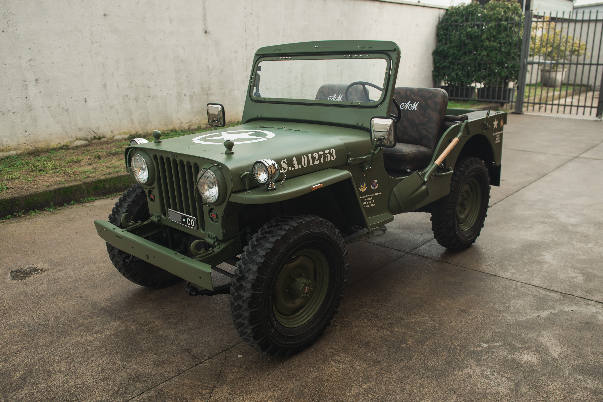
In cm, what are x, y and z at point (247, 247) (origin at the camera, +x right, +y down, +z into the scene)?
(-30, 26, 256)

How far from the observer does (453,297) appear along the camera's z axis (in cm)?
345

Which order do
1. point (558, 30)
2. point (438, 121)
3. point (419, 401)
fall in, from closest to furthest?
point (419, 401), point (438, 121), point (558, 30)

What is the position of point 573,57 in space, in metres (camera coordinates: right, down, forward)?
(9.88, -5.22, 16.91)

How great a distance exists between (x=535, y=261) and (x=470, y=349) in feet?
5.20

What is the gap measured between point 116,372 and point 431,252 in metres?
2.83

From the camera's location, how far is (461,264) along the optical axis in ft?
13.2

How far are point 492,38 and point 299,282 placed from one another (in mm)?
11762

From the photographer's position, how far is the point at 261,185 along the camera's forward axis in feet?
8.27

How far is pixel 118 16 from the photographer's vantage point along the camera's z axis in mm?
7277

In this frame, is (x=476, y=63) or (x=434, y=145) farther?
(x=476, y=63)

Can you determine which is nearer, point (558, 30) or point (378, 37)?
point (378, 37)

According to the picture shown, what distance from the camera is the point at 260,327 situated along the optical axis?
8.30ft

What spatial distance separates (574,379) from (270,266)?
1.76 metres

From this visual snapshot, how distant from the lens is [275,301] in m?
2.75

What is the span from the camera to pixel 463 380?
2531mm

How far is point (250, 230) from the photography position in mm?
2959

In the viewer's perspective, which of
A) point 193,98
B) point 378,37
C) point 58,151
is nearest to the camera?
point 58,151

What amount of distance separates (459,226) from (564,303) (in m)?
1.14

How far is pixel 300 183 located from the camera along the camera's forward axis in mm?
2697

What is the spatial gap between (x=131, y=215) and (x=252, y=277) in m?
1.30

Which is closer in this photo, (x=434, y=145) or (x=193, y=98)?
(x=434, y=145)

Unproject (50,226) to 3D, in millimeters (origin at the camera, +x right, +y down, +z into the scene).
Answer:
(-2611, 262, 4844)
